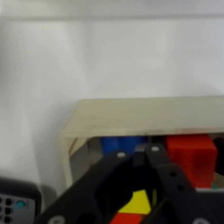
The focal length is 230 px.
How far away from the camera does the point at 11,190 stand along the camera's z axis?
21.2 centimetres

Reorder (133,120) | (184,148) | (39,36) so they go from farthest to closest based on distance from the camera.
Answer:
(39,36)
(133,120)
(184,148)

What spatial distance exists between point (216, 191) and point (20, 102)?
0.541 feet

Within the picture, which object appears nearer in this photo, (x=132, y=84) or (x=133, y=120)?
(x=133, y=120)

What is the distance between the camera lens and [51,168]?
222mm

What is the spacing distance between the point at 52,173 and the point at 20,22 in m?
0.132

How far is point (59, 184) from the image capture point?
0.228 m

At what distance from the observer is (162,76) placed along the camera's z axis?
0.184 metres

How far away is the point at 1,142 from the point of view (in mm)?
214

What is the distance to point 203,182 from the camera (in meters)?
0.133

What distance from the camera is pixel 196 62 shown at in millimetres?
178

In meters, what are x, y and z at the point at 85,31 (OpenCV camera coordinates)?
(-0.020, -0.060, 0.175)

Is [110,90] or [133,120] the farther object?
[110,90]

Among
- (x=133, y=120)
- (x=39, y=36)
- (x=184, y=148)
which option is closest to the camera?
(x=184, y=148)

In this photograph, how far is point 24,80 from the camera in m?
0.192

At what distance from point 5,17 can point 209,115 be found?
0.161m

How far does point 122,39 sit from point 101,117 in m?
0.063

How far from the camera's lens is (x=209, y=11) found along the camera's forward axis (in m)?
0.163

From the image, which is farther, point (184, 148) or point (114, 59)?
point (114, 59)

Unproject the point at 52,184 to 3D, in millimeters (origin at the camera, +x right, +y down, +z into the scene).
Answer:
(-56, 70, 228)

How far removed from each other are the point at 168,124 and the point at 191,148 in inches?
0.92

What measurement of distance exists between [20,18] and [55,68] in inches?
1.60

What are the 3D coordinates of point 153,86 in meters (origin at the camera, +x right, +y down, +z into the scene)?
(0.035, -0.021, 0.187)
